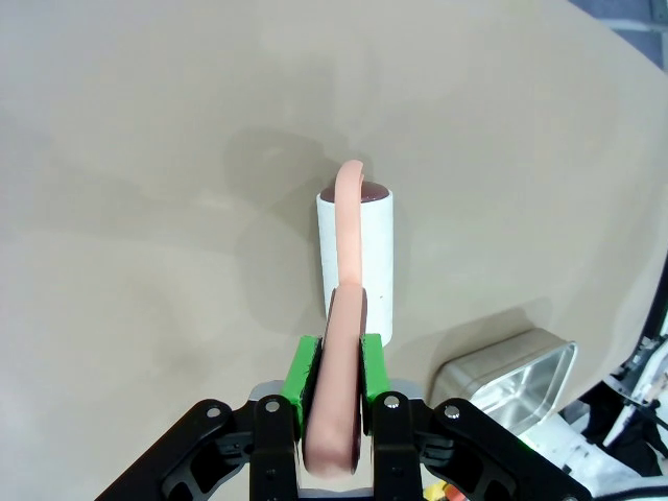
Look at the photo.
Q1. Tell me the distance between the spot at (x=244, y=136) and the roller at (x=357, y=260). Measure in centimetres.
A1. Somewhere around 9.5 cm.

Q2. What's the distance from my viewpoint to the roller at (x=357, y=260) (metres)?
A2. I'd estimate 0.189 m.

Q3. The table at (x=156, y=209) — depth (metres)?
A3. About 0.198 m from the camera.

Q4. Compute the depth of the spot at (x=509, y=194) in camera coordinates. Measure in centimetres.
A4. 30.7 cm.

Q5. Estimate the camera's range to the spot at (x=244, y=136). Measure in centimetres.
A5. That's 20.5 cm.

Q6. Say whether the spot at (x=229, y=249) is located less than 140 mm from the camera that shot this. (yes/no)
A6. no

